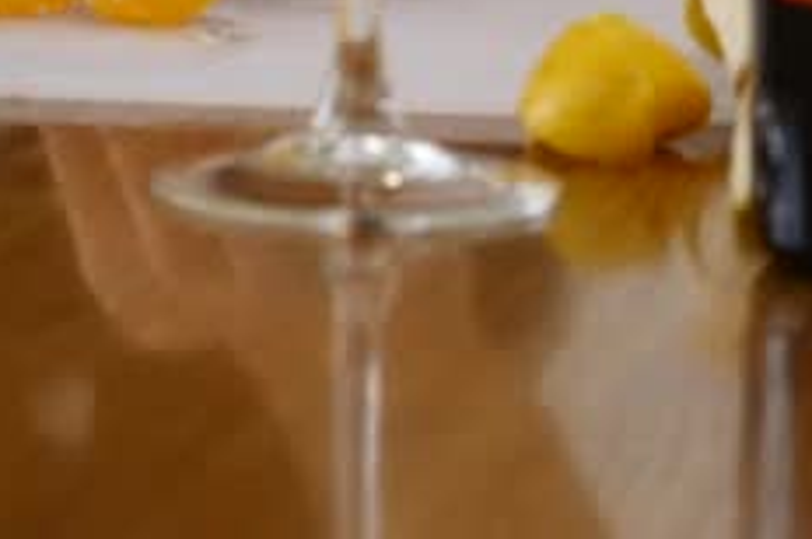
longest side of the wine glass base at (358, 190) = 0.08 m
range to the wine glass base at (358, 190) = 1.23 m
